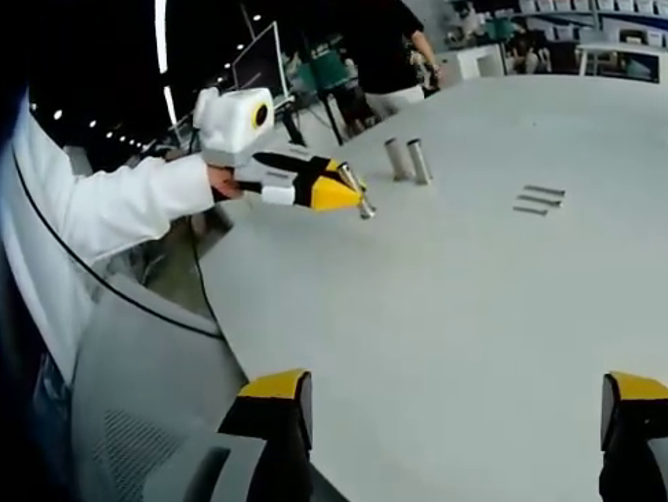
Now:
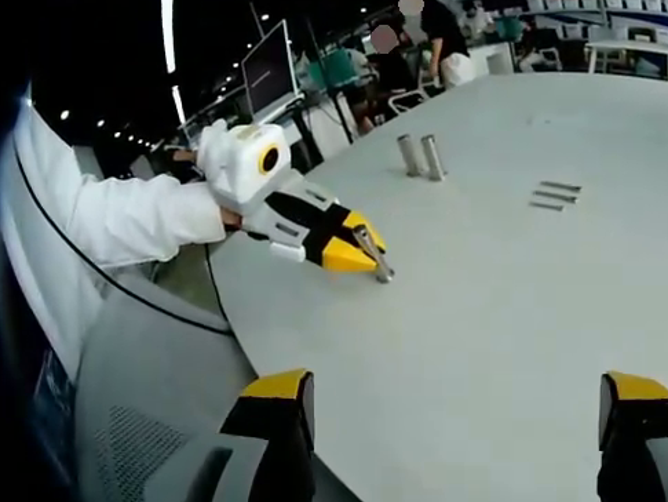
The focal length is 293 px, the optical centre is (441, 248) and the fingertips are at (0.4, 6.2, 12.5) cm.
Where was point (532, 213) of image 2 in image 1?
[517, 217]
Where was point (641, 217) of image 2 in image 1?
[627, 220]
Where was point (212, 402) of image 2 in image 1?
[204, 406]
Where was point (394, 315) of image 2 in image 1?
[384, 314]
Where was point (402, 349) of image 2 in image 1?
[392, 347]
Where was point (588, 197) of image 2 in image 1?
[574, 201]
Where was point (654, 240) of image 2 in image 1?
[641, 243]
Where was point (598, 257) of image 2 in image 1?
[583, 260]
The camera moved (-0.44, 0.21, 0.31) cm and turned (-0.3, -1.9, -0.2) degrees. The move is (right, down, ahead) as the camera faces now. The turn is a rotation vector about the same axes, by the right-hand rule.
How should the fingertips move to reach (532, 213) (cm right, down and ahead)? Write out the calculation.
In image 1: (517, 217)
Lens distortion: small
Without the rotation = (517, 217) rotated by (0.3, 1.9, 0.2) degrees = (528, 215)
Shift in x = 528 - 532 = -4 px, too small to triangulate
Depth ≈ 29.5 cm
Right of the camera ≈ 9.5 cm
Down from the camera ≈ -3.6 cm
Offset = (right, down, depth) - fingertips = (9.5, -3.6, 29.5) - (0.4, 6.2, 12.5) = (9.1, -9.8, 17.0) cm
Would closing now pinch that exact spot? no
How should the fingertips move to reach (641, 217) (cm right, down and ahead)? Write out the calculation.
In image 1: (627, 220)
Lens distortion: too large to triangulate
Depth ≈ 24.6 cm
Right of the camera ≈ 20.2 cm
Down from the camera ≈ -3.1 cm
Offset = (right, down, depth) - fingertips = (20.2, -3.1, 24.6) - (0.4, 6.2, 12.5) = (19.8, -9.3, 12.1) cm
Would closing now pinch that exact spot? no
